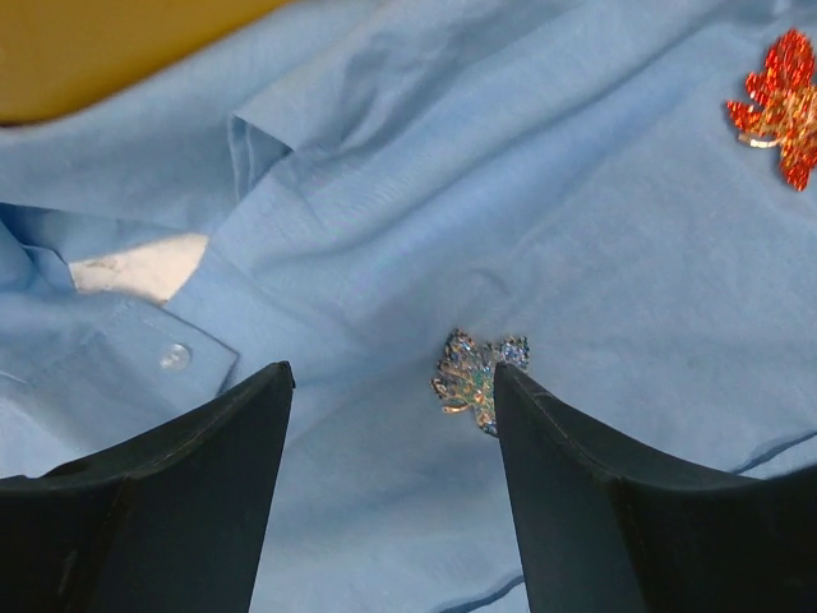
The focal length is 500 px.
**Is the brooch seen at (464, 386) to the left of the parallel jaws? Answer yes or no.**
no

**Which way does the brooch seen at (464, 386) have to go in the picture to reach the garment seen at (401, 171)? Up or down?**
up

